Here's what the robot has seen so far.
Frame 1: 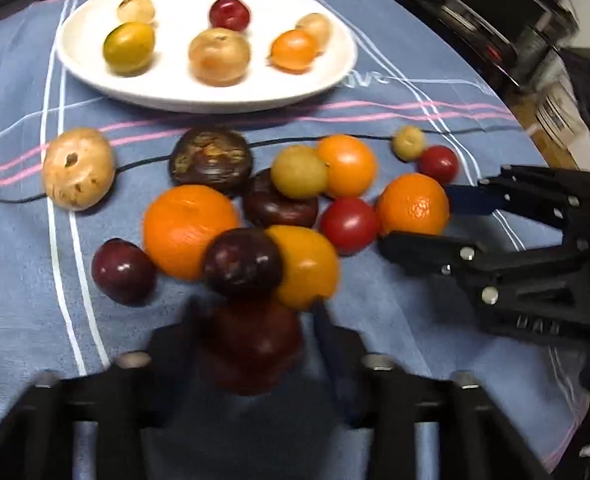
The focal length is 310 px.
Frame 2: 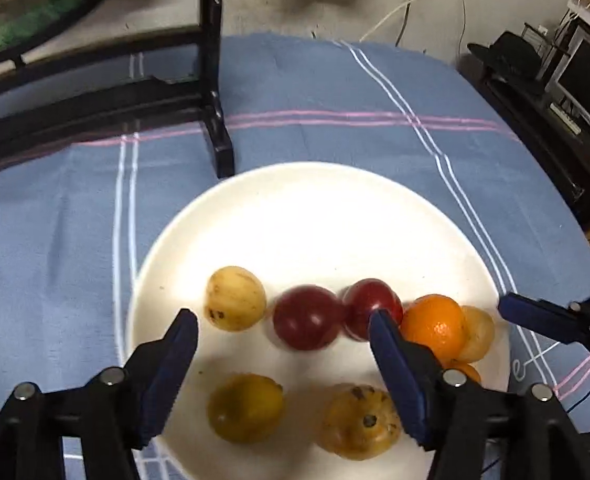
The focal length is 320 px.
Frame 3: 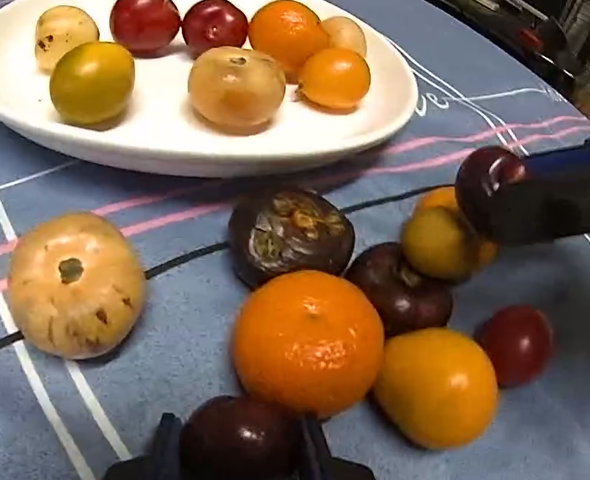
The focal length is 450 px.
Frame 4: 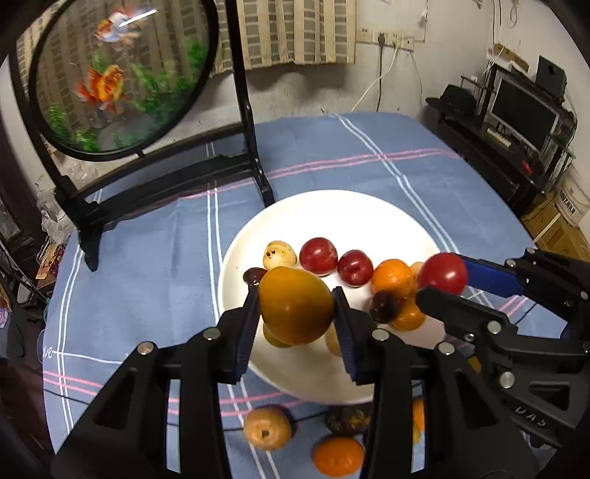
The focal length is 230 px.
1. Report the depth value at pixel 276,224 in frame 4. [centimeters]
Roughly 28.6 centimeters
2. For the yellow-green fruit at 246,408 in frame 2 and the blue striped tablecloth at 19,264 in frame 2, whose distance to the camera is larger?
The blue striped tablecloth
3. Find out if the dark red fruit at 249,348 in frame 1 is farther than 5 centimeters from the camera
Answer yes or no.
Yes
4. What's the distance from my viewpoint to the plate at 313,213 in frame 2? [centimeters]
Roughly 24.7 centimeters
